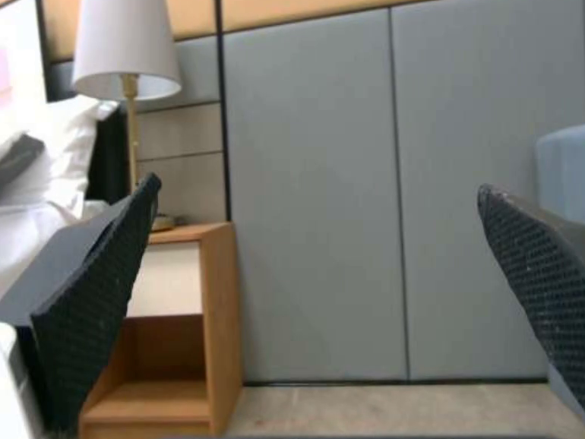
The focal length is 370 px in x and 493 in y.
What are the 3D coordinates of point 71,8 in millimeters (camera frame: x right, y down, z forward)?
(-778, -558, 1275)

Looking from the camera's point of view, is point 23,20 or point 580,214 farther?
point 23,20

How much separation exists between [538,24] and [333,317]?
881mm

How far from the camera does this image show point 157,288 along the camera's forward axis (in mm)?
951

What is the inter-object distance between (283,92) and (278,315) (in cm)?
53.9

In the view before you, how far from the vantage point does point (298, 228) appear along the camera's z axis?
3.885ft

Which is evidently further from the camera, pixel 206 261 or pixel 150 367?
pixel 150 367

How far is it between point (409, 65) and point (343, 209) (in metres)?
0.38

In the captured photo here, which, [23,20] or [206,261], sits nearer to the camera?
[206,261]

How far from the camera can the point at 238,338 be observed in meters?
1.21

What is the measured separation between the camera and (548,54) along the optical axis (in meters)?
1.04

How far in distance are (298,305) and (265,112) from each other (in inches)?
18.85

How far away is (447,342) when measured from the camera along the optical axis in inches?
43.58

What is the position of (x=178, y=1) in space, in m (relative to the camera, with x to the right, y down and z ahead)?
(-0.387, -0.559, 1.239)

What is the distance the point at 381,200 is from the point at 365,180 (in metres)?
0.07

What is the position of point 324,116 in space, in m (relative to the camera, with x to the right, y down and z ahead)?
(0.103, -0.246, 1.162)

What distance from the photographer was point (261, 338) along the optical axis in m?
1.21

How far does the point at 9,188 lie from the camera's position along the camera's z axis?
39.59 inches

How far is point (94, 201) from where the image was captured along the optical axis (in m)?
1.16

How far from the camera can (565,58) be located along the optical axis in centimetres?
103.4

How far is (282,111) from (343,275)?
0.44m
